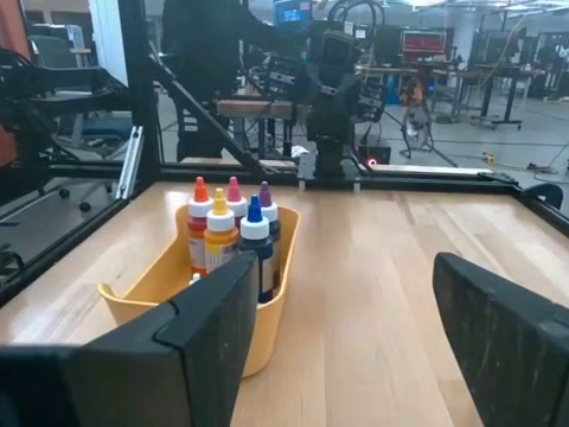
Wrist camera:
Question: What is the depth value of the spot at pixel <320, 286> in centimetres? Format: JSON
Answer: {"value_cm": 44.6}

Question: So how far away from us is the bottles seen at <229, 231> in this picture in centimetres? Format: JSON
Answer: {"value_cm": 38.5}

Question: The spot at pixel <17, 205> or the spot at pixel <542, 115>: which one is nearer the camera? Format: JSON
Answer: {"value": "spot at pixel <17, 205>"}

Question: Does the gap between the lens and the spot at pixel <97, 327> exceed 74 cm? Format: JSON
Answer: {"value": false}

